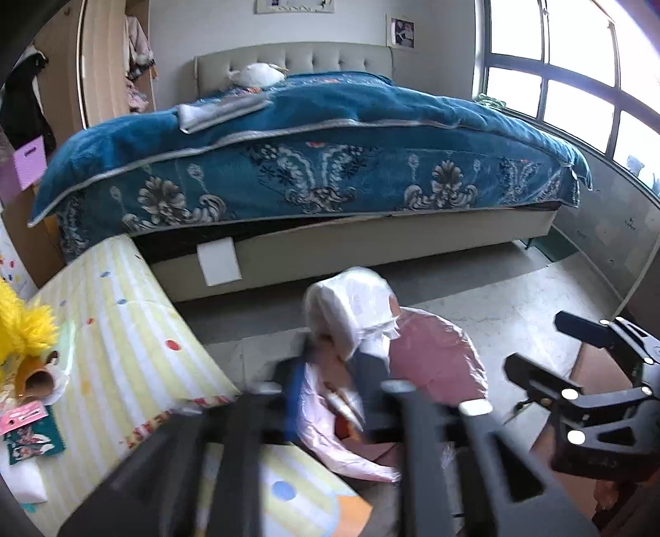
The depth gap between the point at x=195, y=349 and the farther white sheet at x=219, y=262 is 11.5 in.
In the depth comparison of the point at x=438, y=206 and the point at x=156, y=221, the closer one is the point at x=156, y=221.
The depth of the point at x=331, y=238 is 22.8 in.
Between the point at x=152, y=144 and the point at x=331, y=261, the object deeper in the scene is the point at x=331, y=261.
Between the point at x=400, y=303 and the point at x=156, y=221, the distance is 26.8 in.
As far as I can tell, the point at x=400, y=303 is 29.7 in from the camera.
